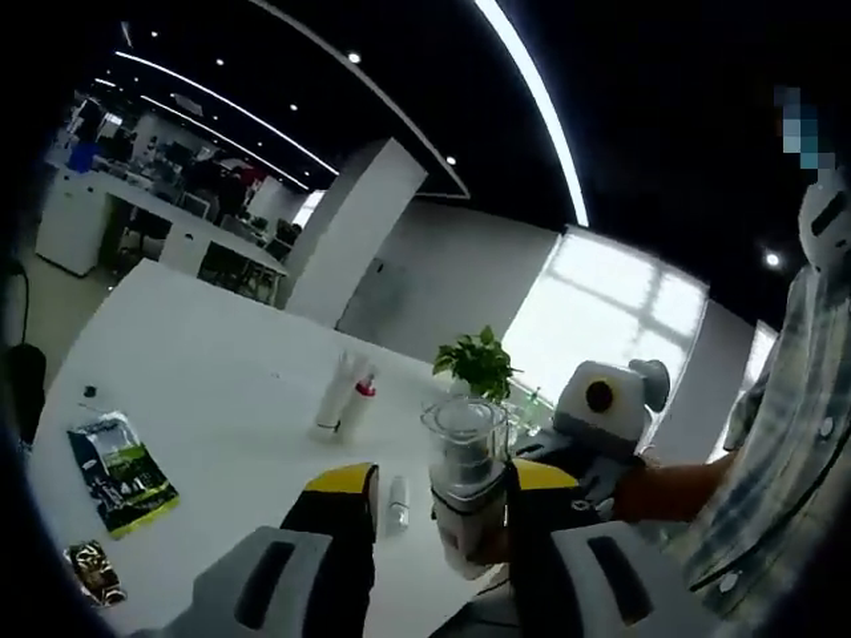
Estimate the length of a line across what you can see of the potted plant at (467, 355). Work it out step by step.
True span ≈ 36.1 cm
Edge pixels: (441, 346), (514, 371)
Span in the image = √((514 − 441)² + (371 − 346)²) = 77 px
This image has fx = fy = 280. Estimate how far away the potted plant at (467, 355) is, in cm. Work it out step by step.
Depth = focal length × true span / span in the image = 280 × 36.1 / 77 = 131.3 cm
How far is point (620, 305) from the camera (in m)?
2.261
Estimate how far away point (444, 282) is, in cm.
326.0
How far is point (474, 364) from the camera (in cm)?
121.1
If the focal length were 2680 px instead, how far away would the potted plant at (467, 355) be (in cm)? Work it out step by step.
Depth = focal length × true span / span in the image = 2680 × 36.1 / 77 = 1256.5 cm
